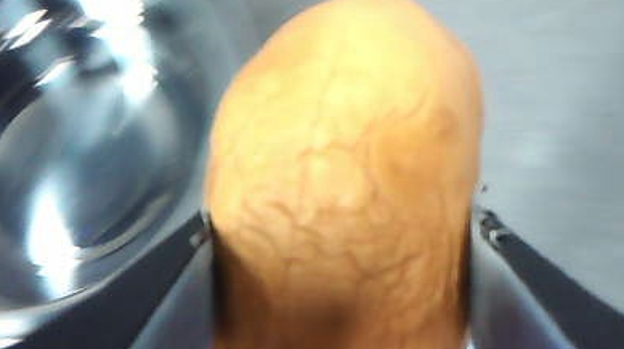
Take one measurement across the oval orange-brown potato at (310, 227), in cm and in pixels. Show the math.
Physical size ≈ 4.1 cm
Endpoints: (213, 220), (465, 240)
Size in pixels = √((465 − 213)² + (240 − 220)²) = 253 px
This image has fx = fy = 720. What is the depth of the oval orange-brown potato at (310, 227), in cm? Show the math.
Distance from the camera = focal length × physical size ÷ size in pixels = 720 × 4.1 ÷ 253 = 11.7 cm
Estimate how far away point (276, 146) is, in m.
0.11
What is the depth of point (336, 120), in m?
0.11
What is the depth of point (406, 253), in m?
0.11
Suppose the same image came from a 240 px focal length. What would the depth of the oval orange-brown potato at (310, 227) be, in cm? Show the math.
Distance from the camera = focal length × physical size ÷ size in pixels = 240 × 4.1 ÷ 253 = 3.9 cm
